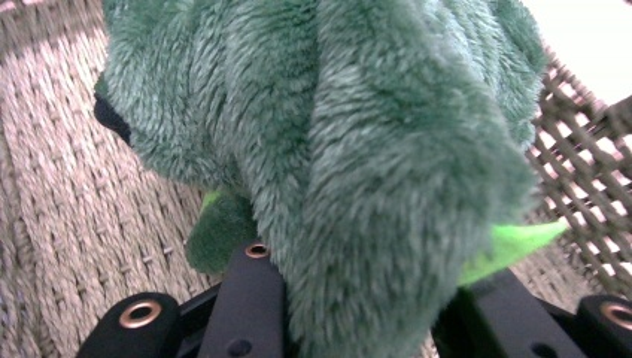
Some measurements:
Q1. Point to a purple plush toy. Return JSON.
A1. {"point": null}

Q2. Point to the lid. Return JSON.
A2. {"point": null}

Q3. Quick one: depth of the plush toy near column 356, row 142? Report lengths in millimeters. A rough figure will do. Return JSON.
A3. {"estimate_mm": 62}

